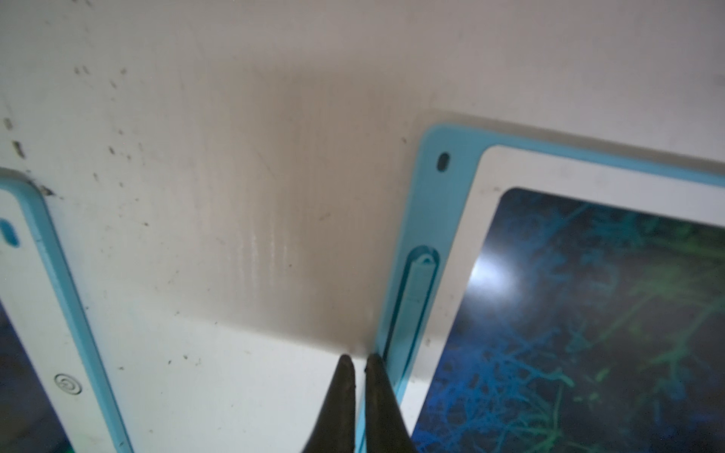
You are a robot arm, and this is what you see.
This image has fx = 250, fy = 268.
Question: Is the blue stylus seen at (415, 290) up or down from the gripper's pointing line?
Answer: up

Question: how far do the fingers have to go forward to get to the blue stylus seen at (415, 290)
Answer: 0.5 cm

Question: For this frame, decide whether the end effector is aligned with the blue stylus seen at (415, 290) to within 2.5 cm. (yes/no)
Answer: no

